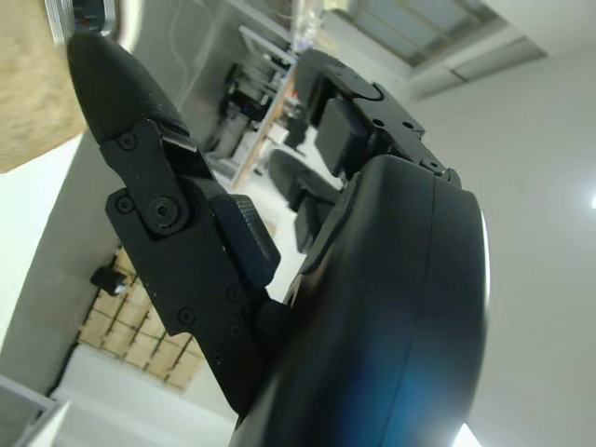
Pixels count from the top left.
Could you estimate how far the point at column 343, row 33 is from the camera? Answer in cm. It's about 384.4 centimetres away.
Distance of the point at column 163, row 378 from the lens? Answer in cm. About 242.0 centimetres from the camera.
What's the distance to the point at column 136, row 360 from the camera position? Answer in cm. I'd estimate 237.8 centimetres.
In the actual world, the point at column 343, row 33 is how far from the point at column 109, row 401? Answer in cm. My estimate is 495.3 centimetres.
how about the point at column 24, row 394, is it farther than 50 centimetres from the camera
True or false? true
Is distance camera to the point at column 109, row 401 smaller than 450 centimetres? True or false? true
